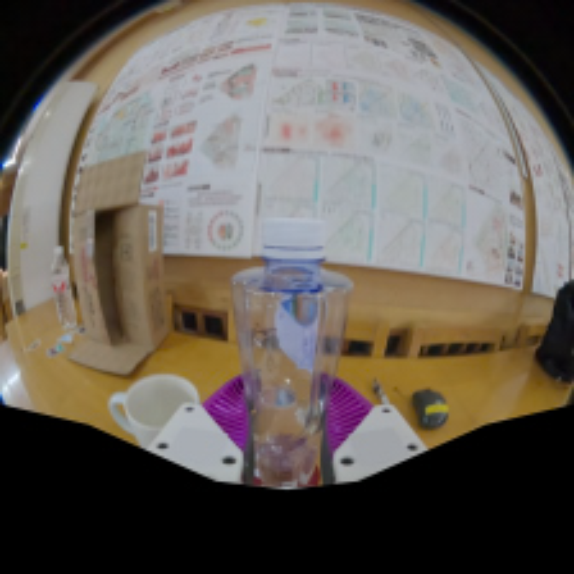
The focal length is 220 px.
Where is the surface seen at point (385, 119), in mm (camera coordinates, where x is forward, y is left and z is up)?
(364, -225, 382)

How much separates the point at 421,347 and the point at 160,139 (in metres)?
0.885

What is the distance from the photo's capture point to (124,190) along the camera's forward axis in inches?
11.93

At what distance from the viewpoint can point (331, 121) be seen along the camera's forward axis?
1.272 ft

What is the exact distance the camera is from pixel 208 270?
0.522 metres

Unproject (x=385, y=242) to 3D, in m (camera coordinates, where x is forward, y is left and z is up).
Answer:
(0.436, -0.207, 0.093)

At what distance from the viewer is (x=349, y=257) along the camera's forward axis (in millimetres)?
454

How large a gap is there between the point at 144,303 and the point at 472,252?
74.4cm

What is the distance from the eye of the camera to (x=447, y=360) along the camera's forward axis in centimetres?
41.9

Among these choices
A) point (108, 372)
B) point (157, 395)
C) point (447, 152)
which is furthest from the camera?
point (447, 152)

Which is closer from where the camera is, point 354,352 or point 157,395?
point 157,395

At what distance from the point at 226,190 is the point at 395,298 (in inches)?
17.72

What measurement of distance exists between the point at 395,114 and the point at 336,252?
380mm

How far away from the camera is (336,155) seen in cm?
40.7

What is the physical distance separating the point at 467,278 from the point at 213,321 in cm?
67.2

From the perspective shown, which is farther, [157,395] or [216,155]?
[216,155]

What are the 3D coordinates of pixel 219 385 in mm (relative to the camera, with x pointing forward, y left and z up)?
(339, 115, -168)

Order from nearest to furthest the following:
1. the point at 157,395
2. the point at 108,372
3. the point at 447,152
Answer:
the point at 157,395, the point at 108,372, the point at 447,152

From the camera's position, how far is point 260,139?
0.415m

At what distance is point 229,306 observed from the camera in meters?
0.538

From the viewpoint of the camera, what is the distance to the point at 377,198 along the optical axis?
0.417 metres

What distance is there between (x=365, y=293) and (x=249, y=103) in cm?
53.0

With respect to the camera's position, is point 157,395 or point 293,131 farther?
point 293,131
